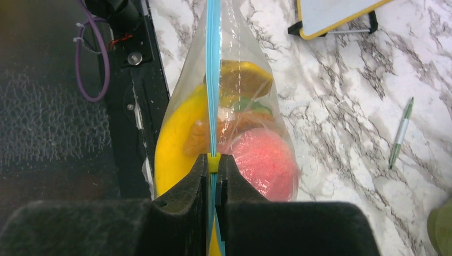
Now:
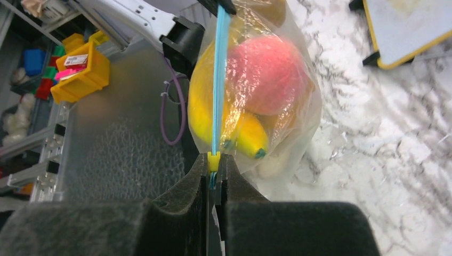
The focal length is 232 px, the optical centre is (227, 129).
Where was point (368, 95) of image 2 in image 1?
[289, 62]
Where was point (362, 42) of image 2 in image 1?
[289, 8]
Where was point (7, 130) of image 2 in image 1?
out of view
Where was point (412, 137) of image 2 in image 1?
[318, 101]
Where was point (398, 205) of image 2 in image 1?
[301, 156]
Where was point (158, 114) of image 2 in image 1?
[72, 63]
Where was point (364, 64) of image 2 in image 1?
[289, 32]
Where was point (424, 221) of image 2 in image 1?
[316, 168]
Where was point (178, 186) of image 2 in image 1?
on the gripper
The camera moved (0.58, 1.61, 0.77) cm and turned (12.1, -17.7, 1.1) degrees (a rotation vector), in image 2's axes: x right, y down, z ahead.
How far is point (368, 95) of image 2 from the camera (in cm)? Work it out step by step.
Match in image 1: (289, 62)
Lens distortion: small
With the camera's turn undone = (289, 62) rotated by (-12.1, 17.7, -1.1) degrees = (370, 105)
Disparity in y = 105 - 95 = 10 px
Pixels from centre = 105 - 129 = -24 px
Depth = (focal length × move down - pixels from centre × move ahead) / disparity = (232 × 1.61 - (-24) × 0.77) / 10 = (373.52 - (-18.48)) / 10 = 392 / 10 = 39.2 cm
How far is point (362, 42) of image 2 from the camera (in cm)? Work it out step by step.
Match in image 1: (289, 8)
Lens distortion: small
With the camera's turn undone = (289, 8) rotated by (-12.1, 17.7, -1.1) degrees = (364, 52)
Disparity in y = 52 - 42 = 10 px
Pixels from centre = 52 - 129 = -77 px
Depth = (focal length × move down - pixels from centre × move ahead) / disparity = (232 × 1.61 - (-77) × 0.77) / 10 = (373.52 - (-59.29)) / 10 = 432.81 / 10 = 43.3 cm
